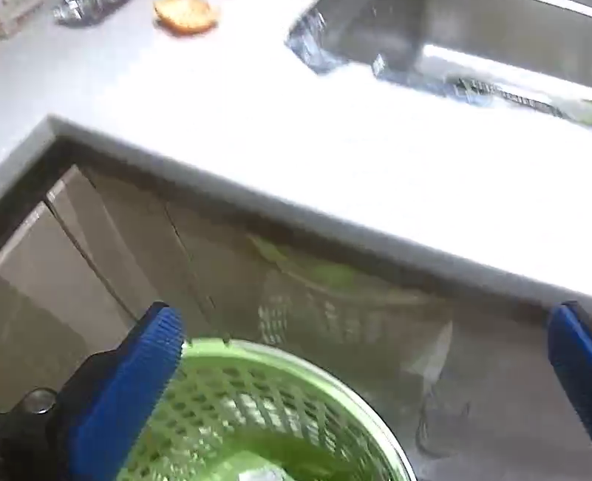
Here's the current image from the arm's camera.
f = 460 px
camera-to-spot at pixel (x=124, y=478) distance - 361 mm
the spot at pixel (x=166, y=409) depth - 375 mm
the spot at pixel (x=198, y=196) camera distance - 230 mm
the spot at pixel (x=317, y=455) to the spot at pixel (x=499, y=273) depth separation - 302 mm
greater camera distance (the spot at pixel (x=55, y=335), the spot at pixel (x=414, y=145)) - the spot at pixel (x=55, y=335)
